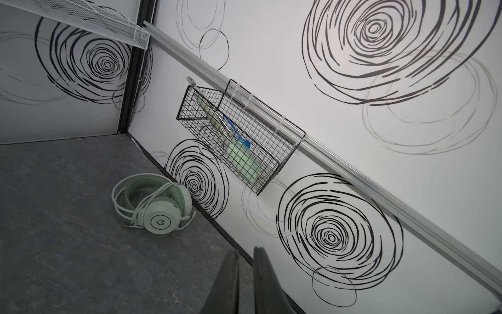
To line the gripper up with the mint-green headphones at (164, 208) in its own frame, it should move 21.1 cm left and 24.1 cm down.
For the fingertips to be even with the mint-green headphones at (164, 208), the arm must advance 30.2 cm.
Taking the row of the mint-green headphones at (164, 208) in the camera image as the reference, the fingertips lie below it.
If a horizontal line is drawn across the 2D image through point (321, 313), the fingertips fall above it.
